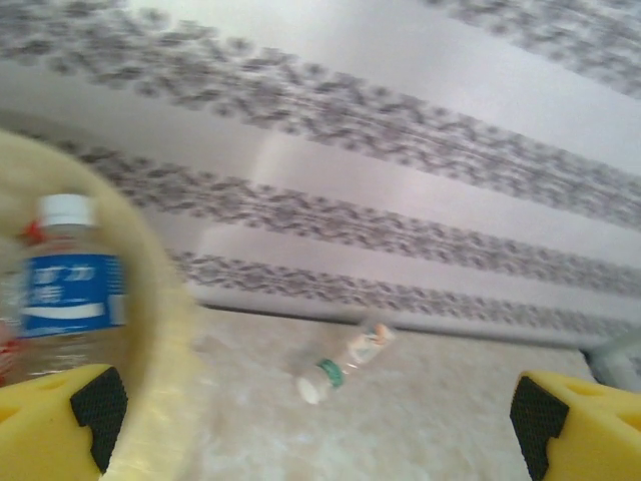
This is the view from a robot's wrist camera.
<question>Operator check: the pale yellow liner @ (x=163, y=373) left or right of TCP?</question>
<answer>I'm going with left.</answer>
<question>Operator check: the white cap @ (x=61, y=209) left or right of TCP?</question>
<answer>I'm going with left.</answer>
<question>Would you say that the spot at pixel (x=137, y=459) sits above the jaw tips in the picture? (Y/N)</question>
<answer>N.</answer>
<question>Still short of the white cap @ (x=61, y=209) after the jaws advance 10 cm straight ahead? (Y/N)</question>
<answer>Y</answer>
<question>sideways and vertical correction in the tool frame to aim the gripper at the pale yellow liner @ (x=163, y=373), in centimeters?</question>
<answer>It's 7.7 cm left and 7.3 cm down in the gripper's frame.</answer>
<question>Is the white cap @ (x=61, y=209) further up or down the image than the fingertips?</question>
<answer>The white cap @ (x=61, y=209) is further up in the image.</answer>
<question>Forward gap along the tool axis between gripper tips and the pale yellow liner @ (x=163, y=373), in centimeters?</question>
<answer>Looks like 7.9 cm.</answer>
